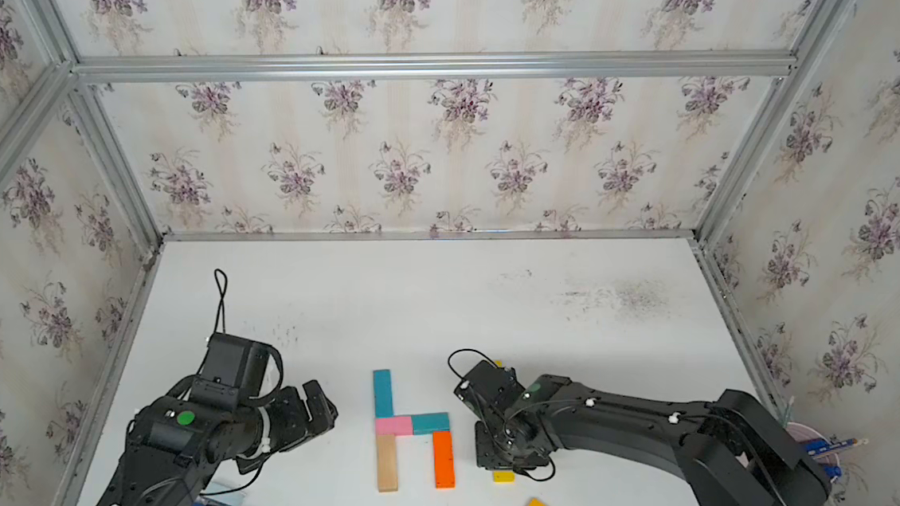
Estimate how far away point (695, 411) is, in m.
0.523
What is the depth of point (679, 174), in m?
1.171
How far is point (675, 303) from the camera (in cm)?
112.6
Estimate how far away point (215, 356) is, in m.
0.598
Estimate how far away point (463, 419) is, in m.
0.950
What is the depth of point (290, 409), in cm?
69.2
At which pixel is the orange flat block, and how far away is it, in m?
(444, 477), 0.891 m
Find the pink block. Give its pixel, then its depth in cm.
(397, 425), 94.2 cm
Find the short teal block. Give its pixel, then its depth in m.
(424, 424), 0.942 m
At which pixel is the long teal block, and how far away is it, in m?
(384, 407), 0.969 m
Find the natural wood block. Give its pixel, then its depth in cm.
(386, 452), 91.6 cm
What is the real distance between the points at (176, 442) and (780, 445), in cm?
52.1
